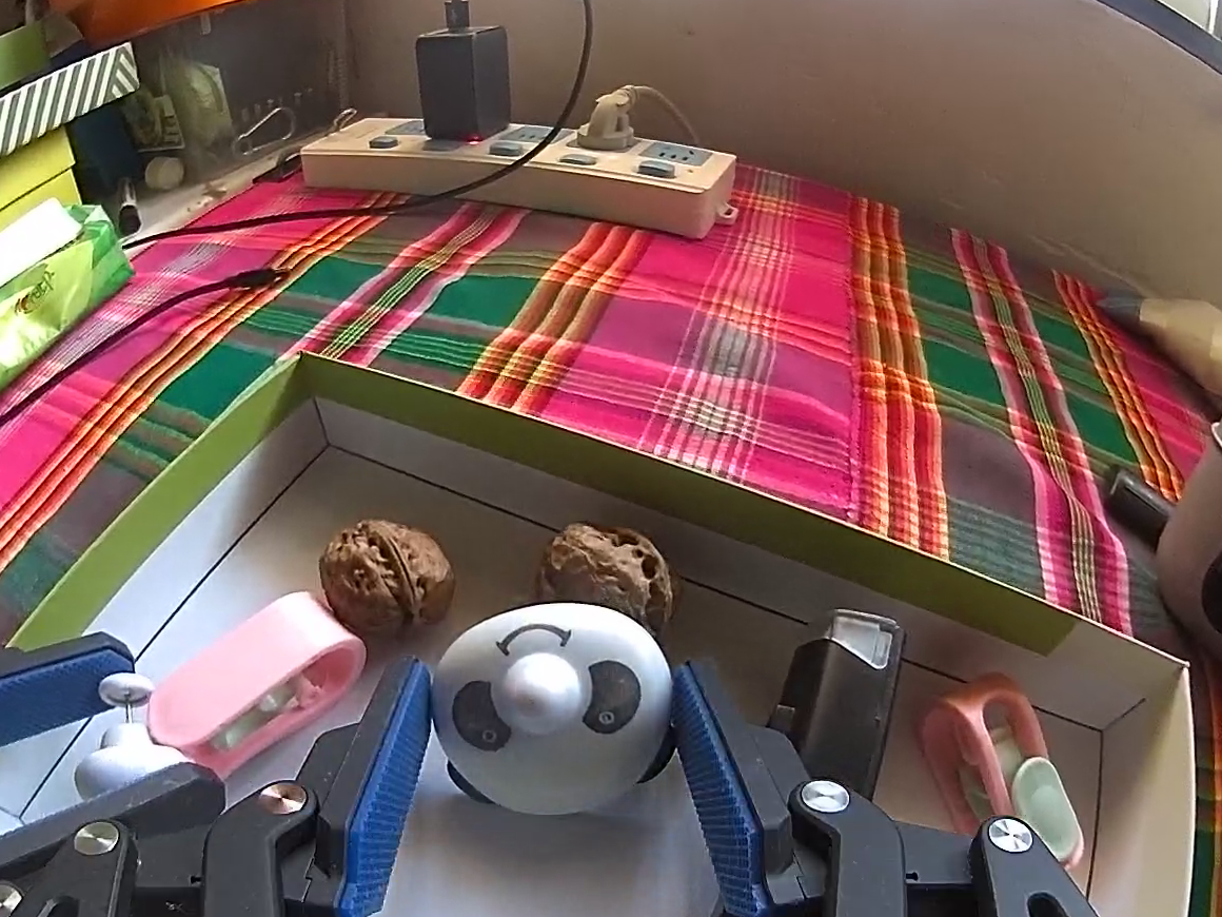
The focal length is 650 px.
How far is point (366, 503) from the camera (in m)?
0.17
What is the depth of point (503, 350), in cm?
22.0
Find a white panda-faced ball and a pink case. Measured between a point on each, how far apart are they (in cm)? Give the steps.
White panda-faced ball: at (547, 699), depth: about 10.8 cm
Pink case: at (295, 638), depth: about 12.2 cm
Gap in the image plane: about 5.1 cm
Depth gap = 12.2 - 10.8 = 1.4 cm
Total distance = sqrt(gap in the image plane^2 + depth gap^2) = sqrt(5.1^2 + 1.4^2) = 5.3 cm
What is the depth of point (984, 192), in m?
0.32
